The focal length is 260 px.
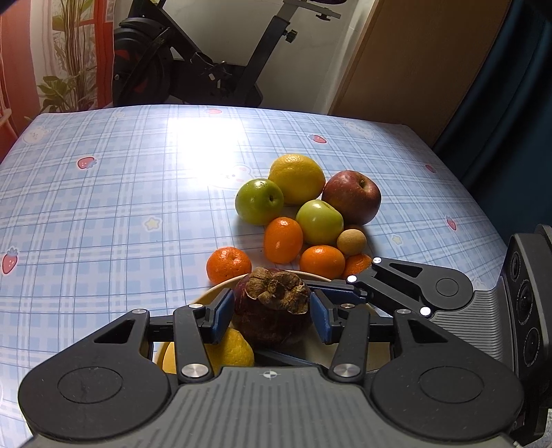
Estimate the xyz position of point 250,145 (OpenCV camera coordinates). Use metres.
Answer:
(-0.029, -0.126, 0.349)

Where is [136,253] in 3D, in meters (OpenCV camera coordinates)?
(-0.123, 0.017, 0.214)

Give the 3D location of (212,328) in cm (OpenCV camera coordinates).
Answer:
(-2.4, 3.8, 9.8)

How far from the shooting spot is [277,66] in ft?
3.481

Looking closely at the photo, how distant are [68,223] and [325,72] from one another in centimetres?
122.7

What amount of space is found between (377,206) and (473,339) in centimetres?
18.0

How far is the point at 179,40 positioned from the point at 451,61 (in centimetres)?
92.9

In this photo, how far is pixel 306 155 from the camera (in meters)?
0.366

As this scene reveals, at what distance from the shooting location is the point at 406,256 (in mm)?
291

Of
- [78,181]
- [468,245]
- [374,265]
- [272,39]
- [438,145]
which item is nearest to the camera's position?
[374,265]

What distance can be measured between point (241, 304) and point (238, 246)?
101mm

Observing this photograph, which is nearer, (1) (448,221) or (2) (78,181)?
(2) (78,181)

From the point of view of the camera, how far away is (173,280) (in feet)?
0.685

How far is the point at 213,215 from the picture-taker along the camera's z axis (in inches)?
10.24

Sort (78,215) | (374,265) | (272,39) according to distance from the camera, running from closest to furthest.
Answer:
(374,265)
(78,215)
(272,39)

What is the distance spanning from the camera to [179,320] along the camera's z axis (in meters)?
0.089

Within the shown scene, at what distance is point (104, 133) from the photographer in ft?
0.990

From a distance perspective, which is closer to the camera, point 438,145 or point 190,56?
point 438,145

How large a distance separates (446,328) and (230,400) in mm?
140

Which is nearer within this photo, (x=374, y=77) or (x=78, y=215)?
(x=78, y=215)

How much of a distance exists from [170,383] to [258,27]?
51.79 inches

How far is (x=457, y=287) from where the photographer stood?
5.62 inches

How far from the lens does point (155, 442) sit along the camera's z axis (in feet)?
0.117
